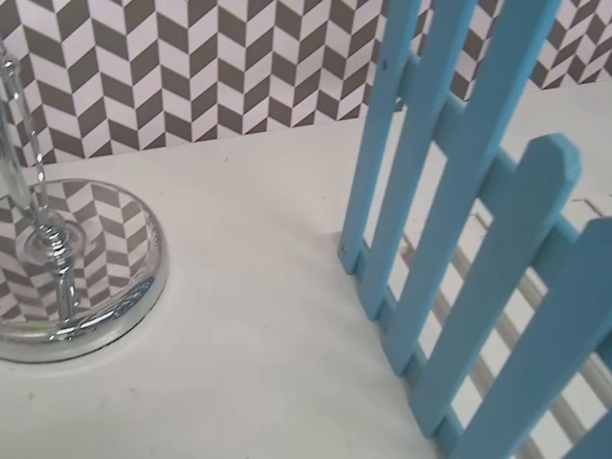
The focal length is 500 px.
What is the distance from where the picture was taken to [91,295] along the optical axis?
281 millimetres

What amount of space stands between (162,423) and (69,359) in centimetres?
6.8

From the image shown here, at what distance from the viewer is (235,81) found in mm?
433

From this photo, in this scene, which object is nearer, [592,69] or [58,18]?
[58,18]

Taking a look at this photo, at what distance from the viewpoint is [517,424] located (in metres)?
0.209

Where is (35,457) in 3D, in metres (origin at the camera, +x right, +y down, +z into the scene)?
(-0.141, 0.112, 0.232)

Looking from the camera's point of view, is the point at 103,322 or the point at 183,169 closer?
the point at 103,322

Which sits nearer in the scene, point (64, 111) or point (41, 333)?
point (41, 333)

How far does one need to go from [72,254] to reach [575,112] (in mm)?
499

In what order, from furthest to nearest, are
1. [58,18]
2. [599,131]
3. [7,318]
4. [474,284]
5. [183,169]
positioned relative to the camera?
[599,131] → [183,169] → [58,18] → [7,318] → [474,284]

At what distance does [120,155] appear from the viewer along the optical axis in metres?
0.416

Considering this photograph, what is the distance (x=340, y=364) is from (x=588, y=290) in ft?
0.529

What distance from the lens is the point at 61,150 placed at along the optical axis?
0.391 metres

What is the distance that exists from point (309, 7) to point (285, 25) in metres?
0.024

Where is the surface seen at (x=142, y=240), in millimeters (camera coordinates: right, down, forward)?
(-110, 8, 317)

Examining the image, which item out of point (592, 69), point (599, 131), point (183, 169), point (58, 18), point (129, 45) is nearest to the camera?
point (58, 18)

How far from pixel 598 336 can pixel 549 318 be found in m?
0.018

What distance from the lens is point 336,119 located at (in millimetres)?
507

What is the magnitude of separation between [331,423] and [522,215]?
0.148m

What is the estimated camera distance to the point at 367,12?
453mm

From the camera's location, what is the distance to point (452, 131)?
234 millimetres

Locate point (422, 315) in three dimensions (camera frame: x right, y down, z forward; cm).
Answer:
(5.6, 4.2, 27.2)

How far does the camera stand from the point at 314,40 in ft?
1.461
